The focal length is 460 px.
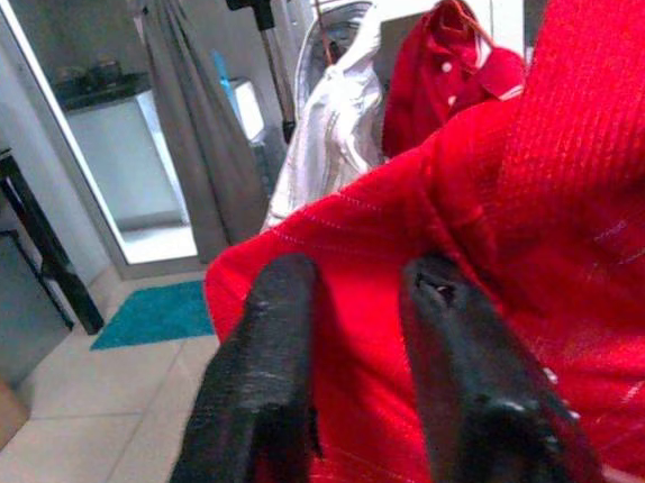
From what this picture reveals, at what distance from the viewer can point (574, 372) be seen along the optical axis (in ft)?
0.299

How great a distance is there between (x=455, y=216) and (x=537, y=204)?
0.015 meters

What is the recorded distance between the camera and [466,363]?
0.063m

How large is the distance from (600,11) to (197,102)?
1.218 meters

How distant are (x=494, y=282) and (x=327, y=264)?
3.6cm

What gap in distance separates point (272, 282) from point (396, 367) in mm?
38

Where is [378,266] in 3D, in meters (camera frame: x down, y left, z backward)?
(0.005, -0.012, -0.099)

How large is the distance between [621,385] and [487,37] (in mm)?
610

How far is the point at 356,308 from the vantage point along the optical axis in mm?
104

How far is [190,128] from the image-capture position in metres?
1.208

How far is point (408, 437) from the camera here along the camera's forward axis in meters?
0.107

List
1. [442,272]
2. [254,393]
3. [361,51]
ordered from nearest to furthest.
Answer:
[254,393], [442,272], [361,51]

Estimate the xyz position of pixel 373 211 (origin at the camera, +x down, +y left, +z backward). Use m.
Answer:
(-0.006, -0.010, -0.094)

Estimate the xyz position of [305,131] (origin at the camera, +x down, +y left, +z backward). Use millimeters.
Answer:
(-124, 20, -518)

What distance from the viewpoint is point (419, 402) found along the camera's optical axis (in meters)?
0.077

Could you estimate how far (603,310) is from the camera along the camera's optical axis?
3.42 inches

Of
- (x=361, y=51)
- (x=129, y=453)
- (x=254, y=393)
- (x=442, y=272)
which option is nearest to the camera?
(x=254, y=393)

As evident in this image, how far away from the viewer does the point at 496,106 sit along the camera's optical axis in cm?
7.7

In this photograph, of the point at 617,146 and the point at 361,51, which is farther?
the point at 361,51

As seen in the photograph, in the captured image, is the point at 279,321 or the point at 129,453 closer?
the point at 279,321

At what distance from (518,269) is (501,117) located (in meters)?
0.028

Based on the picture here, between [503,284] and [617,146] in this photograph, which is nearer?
[617,146]

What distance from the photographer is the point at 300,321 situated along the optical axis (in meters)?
0.072
